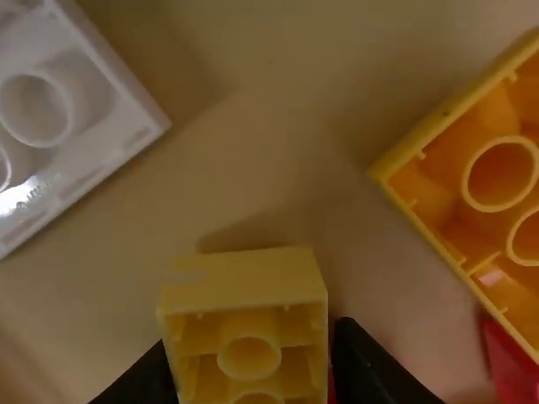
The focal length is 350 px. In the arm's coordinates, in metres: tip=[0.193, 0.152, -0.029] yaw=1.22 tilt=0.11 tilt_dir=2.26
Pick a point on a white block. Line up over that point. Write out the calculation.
White block: at (36, 116)
Where the gripper would land: (263, 342)
Offset right in the picture ≈ -0.043 m
Offset up in the picture ≈ 0.061 m
Picture right, in the arm's axes = (cos(yaw), sin(yaw)) = (cos(1.22), sin(1.22)) = (0.344, 0.939)
Picture up, in the arm's axes = (-sin(yaw), cos(yaw)) = (-0.939, 0.344)
Move = offset right × picture right + offset up × picture up = -0.043 × (0.344, 0.939) + 0.061 × (-0.939, 0.344) = (-0.072, -0.019) m
Target = tip + move = (0.193, 0.152) + (-0.072, -0.019) = (0.121, 0.133) m
Distance to move = √((-0.072)² + (-0.019)²) = 0.074 m
Lined up already (within 0.02 m)? 0.074 ≥ 0.02, so no
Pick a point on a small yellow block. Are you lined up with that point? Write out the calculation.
Small yellow block: at (248, 285)
Where the gripper would land: (263, 342)
Offset right in the picture ≈ -0.004 m
Offset up in the picture ≈ 0.028 m
Picture right, in the arm's axes = (cos(yaw), sin(yaw)) = (cos(1.22), sin(1.22)) = (0.344, 0.939)
Picture up, in the arm's axes = (-sin(yaw), cos(yaw)) = (-0.939, 0.344)
Move = offset right × picture right + offset up × picture up = -0.004 × (0.344, 0.939) + 0.028 × (-0.939, 0.344) = (-0.028, 0.006) m
Target = tip + move = (0.193, 0.152) + (-0.028, 0.006) = (0.165, 0.158) m
Distance to move = √((-0.028)² + 0.006²) = 0.029 m
Lined up (within 0.02 m)? 0.029 ≥ 0.02, so no
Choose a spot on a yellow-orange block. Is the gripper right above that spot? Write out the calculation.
Yellow-orange block: at (495, 187)
Where the gripper would land: (263, 342)
Offset right in the picture ≈ 0.044 m
Offset up in the picture ≈ 0.048 m
Picture right, in the arm's axes = (cos(yaw), sin(yaw)) = (cos(1.22), sin(1.22)) = (0.344, 0.939)
Picture up, in the arm's axes = (-sin(yaw), cos(yaw)) = (-0.939, 0.344)
Move = offset right × picture right + offset up × picture up = 0.044 × (0.344, 0.939) + 0.048 × (-0.939, 0.344) = (-0.030, 0.058) m
Target = tip + move = (0.193, 0.152) + (-0.030, 0.058) = (0.163, 0.210) m
Distance to move = √((-0.030)² + 0.058²) = 0.065 m
Lined up (within 0.02 m)? 0.065 ≥ 0.02, so no
